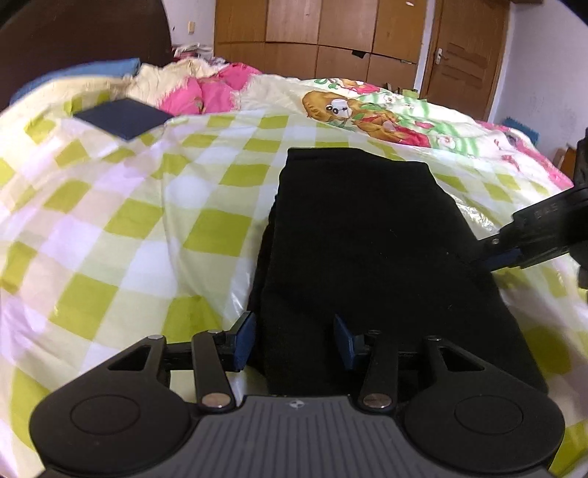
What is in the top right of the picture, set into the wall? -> A brown wooden door
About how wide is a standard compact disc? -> About 12 centimetres
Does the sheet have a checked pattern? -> Yes, it does.
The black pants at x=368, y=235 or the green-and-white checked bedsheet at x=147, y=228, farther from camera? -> The green-and-white checked bedsheet.
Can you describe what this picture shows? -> A black gripper is in front of a dark folded garment on a bed with a green and white checked sheet, with a colourful cartoon-print quilt and wooden furniture behind it.
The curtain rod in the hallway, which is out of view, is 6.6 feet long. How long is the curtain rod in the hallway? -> 6.6 feet
